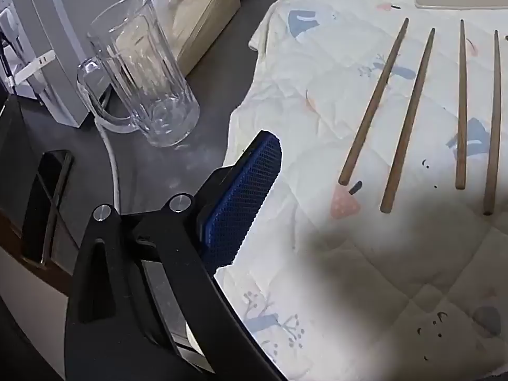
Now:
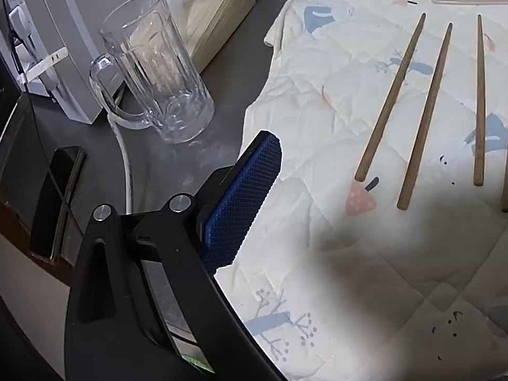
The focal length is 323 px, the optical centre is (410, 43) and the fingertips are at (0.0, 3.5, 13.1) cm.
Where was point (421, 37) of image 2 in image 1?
[404, 41]
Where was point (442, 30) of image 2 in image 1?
[425, 34]
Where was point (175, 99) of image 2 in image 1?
[161, 102]
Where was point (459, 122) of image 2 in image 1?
[441, 126]
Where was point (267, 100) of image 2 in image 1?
[252, 104]
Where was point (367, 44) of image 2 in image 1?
[350, 48]
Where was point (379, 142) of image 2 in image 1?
[362, 145]
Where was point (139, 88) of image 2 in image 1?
[126, 91]
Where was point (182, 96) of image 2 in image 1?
[168, 100]
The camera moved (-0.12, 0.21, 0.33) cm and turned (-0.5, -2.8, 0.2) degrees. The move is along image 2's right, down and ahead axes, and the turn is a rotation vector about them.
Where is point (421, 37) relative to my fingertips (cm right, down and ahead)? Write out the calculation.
Same point in image 1: (404, 41)
Lens distortion: small
With the camera's turn undone = (404, 41) rotated by (0.5, 2.8, -0.2) degrees = (420, 38)
Parallax in x = 420 - 421 = -1 px, too small to triangulate
Estimated depth ≈ 37.3 cm
Right of the camera = (x - centre x) × depth / focal length = (421 - 410) × 37.3 / 323 = 1.3 cm
Down from the camera = (y - centre y) × depth / focal length = (37 - 43) × 37.3 / 323 = -0.7 cm
From the fingertips = (right, down, depth) - fingertips = (1.3, -0.7, 37.3) - (0.0, 3.5, 13.1) = (1.3, -4.2, 24.2) cm
Would the fingertips close on that exact spot? no
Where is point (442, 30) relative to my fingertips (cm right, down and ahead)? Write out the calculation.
Same point in image 1: (425, 34)
Lens distortion: small
With the camera's turn undone = (425, 34) rotated by (0.5, 2.8, -0.2) degrees = (441, 31)
Parallax in x = 441 - 442 = -1 px, too small to triangulate
Estimated depth ≈ 38.4 cm
Right of the camera = (x - centre x) × depth / focal length = (442 - 410) × 38.4 / 323 = 3.8 cm
Down from the camera = (y - centre y) × depth / focal length = (30 - 43) × 38.4 / 323 = -1.5 cm
From the fingertips = (right, down, depth) - fingertips = (3.8, -1.5, 38.4) - (0.0, 3.5, 13.1) = (3.8, -5.0, 25.3) cm
Would the fingertips close on that exact spot? no
